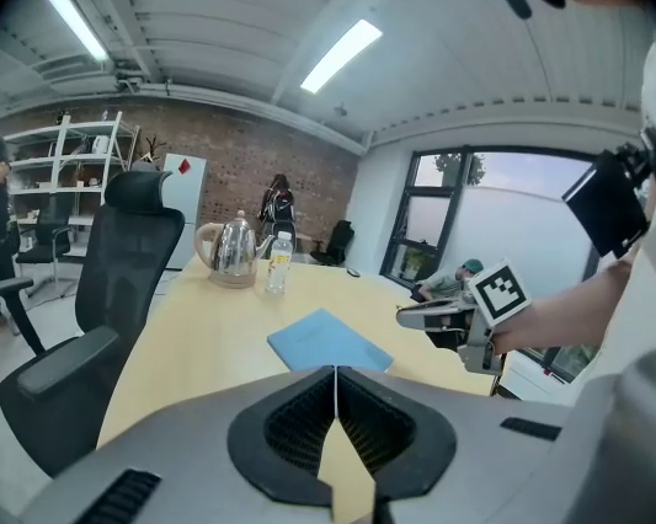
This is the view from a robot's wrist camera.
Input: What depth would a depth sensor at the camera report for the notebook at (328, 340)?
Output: 0.39 m
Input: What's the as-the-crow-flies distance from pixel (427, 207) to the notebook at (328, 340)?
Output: 2.79 m
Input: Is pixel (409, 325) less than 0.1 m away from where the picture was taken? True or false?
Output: False
